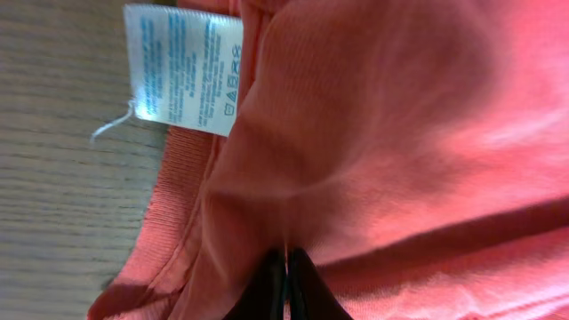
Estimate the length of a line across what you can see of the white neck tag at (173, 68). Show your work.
Real size ~ 3.1 cm
Edge pixels: (130, 65), (239, 74)
Apparent size = sqrt((239 - 130)**2 + (74 - 65)**2) = 109 px
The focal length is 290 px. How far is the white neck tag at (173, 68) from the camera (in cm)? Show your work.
Distance from the camera = focal length * real size / apparent size = 290 * 3.1 / 109 = 8.2 cm
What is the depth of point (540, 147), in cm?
10.1
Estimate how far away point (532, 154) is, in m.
0.10
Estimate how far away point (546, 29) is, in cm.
8.8
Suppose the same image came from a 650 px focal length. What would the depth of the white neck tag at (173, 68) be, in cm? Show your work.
Distance from the camera = focal length * real size / apparent size = 650 * 3.1 / 109 = 18.5 cm
